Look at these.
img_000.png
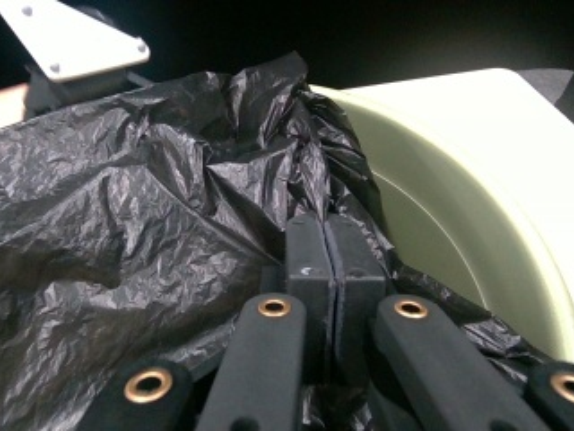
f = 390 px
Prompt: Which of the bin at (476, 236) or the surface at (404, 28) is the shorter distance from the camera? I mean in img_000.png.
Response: the bin at (476, 236)

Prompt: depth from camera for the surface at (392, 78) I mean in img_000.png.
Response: roughly 134.0 cm

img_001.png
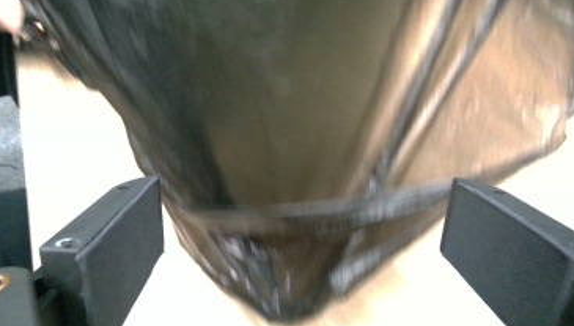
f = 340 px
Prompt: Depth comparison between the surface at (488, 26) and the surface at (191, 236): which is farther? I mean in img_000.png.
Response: the surface at (488, 26)

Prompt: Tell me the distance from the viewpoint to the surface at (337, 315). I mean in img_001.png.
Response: roughly 18.5 cm

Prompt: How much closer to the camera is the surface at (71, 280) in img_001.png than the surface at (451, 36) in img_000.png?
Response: 120.7 cm

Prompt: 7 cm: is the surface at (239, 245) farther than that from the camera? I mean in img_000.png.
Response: yes

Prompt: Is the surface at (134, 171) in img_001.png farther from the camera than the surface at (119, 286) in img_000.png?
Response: yes

